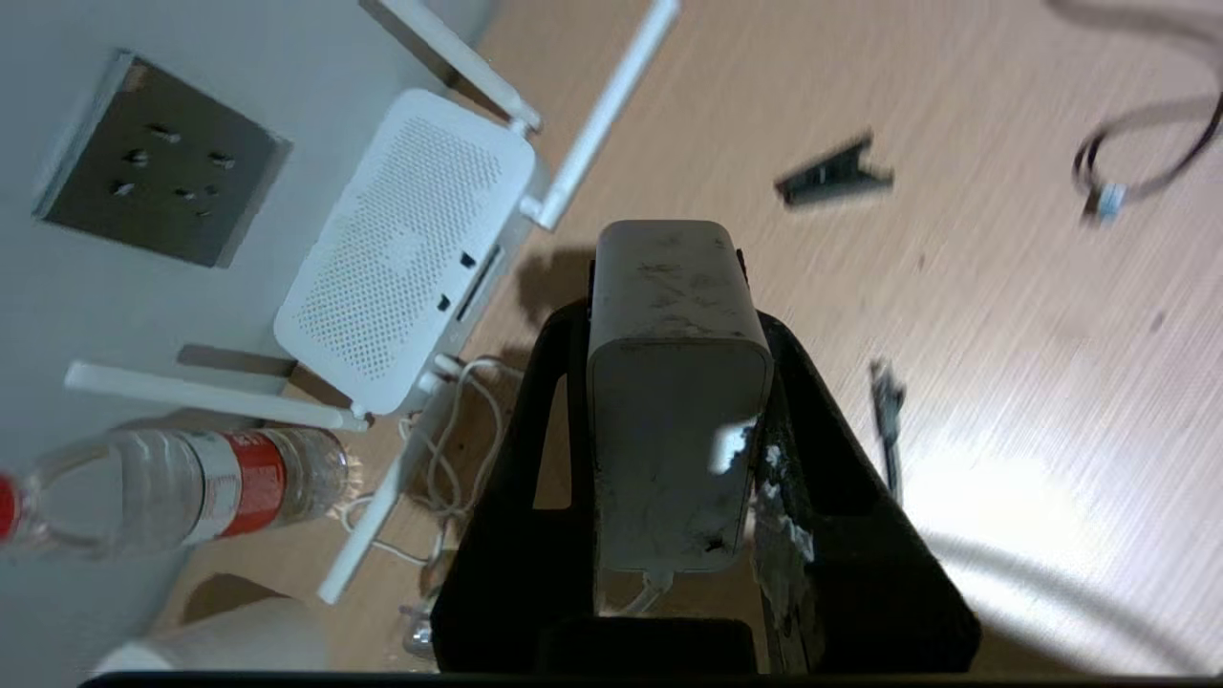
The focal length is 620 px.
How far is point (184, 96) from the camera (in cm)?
30.1
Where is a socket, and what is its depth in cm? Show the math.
Pixel: (167, 168)
Endpoints: (128, 244), (205, 95)
Span in the image = √((205 - 128)² + (244 - 95)²) = 168 px
Real span ≈ 8.7 cm
Distance = focal length · real span / span in the image = 620 · 8.7 / 168 = 32.1 cm
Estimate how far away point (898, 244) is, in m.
0.357
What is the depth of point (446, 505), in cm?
42.3
